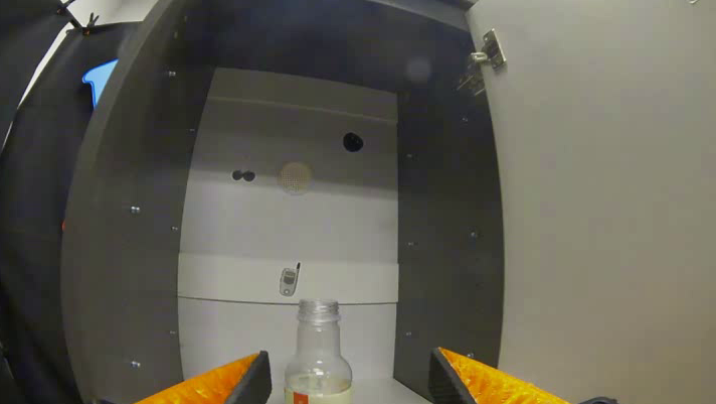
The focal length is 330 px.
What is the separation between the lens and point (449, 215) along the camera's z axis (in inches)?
14.80

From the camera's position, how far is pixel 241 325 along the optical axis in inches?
16.25

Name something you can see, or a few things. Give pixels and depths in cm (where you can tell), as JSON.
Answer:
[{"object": "bottle", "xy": [319, 386], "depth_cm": 22.5}, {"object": "cabinet door", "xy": [645, 189]}]

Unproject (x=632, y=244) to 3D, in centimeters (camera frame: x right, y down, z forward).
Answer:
(17.9, 2.9, 15.2)

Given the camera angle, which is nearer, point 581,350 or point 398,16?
point 581,350

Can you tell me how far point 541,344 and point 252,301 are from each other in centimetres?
37.0

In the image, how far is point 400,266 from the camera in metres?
0.484

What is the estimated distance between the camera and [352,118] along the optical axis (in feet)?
1.740

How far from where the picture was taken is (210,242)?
1.380ft

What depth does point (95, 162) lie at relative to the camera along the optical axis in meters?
0.159

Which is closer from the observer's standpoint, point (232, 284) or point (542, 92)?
point (542, 92)

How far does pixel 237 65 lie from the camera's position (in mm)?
476

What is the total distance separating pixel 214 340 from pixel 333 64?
0.513m

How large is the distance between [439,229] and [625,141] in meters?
0.260

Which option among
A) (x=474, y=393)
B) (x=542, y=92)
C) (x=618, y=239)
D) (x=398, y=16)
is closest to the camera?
(x=474, y=393)

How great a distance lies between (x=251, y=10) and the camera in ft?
1.062

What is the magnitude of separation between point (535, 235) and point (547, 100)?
13.3 cm

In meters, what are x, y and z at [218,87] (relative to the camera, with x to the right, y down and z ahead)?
(-0.231, -0.218, 0.469)
